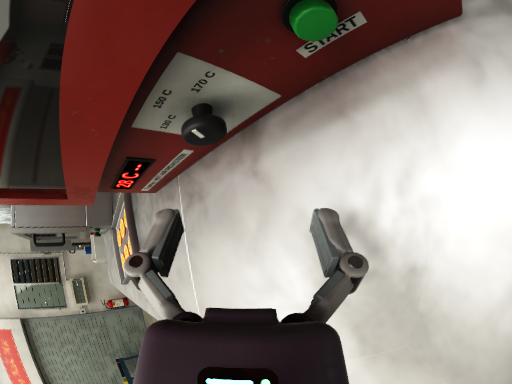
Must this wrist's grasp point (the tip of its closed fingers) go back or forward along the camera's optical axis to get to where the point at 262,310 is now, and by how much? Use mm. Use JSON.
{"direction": "back", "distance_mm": 59}

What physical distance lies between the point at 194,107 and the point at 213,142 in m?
0.03

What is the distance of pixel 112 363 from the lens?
2.62 meters

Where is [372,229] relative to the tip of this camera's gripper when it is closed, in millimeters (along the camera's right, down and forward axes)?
(75, 8, 2)

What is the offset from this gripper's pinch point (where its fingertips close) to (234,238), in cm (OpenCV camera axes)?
(-1.5, 3.0, 9.1)

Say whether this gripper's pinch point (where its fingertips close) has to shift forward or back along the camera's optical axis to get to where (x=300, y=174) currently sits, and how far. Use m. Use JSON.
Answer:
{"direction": "forward", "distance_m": 0.040}

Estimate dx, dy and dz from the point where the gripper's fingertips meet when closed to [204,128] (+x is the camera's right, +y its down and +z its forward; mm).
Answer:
(-27, -55, 17)

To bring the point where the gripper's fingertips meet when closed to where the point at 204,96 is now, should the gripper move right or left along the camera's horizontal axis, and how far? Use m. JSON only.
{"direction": "left", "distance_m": 0.030}

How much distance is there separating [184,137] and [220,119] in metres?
0.03

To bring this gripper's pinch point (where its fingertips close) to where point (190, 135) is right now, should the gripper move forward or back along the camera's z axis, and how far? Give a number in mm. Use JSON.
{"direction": "forward", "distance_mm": 22}

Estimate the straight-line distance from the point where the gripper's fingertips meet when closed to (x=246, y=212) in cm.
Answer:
8.0

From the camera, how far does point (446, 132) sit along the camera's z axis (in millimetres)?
88

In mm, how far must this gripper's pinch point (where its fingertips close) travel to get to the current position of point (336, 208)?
61

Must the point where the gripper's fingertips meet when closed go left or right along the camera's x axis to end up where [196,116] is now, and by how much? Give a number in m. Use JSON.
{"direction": "left", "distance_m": 0.033}

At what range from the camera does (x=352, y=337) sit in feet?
0.40

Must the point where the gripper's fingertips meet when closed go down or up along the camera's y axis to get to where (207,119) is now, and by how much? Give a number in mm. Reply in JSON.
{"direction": "up", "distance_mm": 61}

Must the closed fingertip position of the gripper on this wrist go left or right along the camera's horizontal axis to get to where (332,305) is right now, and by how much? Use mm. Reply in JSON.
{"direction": "right", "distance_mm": 33}

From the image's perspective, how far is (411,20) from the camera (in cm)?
8.0

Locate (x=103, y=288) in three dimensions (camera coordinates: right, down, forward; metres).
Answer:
(-2.700, 1.709, 3.095)

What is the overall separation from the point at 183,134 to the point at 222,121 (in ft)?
0.09
